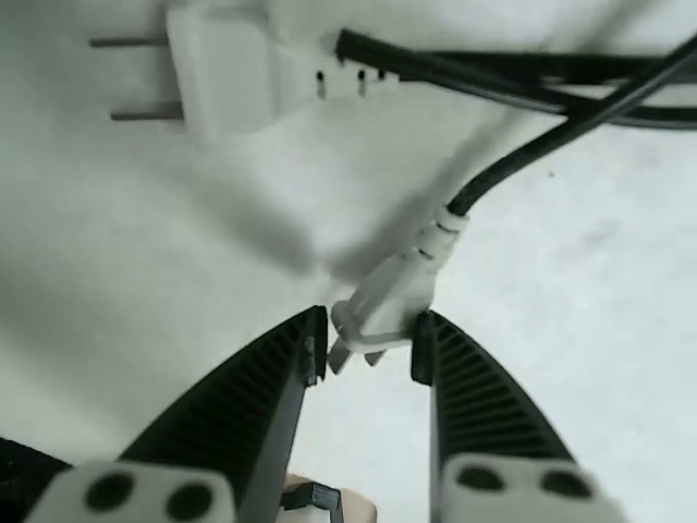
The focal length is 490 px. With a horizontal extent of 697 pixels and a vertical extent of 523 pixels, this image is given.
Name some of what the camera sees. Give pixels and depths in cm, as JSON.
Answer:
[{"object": "small white two-prong plug", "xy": [382, 309], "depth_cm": 11.6}]

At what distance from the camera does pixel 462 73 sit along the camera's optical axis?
0.290 feet

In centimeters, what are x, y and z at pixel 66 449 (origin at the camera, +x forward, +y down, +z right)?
(20.4, 8.0, -11.3)

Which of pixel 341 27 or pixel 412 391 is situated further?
pixel 412 391

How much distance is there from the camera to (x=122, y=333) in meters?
0.151

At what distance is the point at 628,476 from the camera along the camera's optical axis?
0.170 metres

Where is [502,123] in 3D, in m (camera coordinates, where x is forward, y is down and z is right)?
(0.098, -0.026, 0.032)

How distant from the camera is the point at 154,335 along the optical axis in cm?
15.0

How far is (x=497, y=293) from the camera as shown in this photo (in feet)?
0.411

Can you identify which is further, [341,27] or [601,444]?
[601,444]

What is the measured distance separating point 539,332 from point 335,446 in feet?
0.284

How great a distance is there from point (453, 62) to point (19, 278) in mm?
129

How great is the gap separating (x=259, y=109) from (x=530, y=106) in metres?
0.050

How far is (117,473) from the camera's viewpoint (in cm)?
7.3

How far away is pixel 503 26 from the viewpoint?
0.087 metres

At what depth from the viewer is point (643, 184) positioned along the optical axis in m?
0.103

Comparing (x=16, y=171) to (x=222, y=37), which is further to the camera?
(x=16, y=171)

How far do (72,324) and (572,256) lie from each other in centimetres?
14.1
